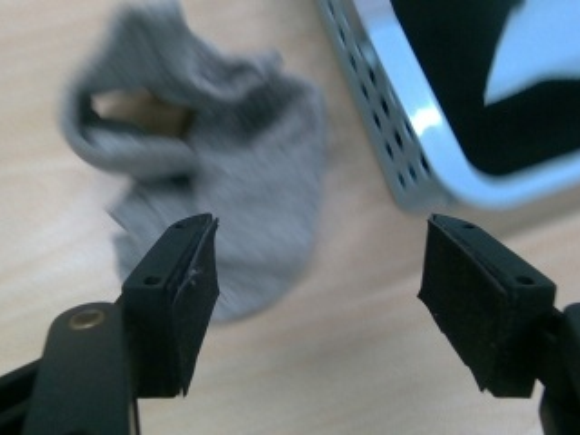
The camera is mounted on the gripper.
As the crow flies, the surface at (77, 171) to the crumpled grey sock seen at (232, 193) is 7.8 centimeters.
The estimated depth of the surface at (263, 209) from the camera is 19.4 centimeters.
Along the camera's viewing axis, the crumpled grey sock seen at (232, 193) is 19.4 centimeters out.
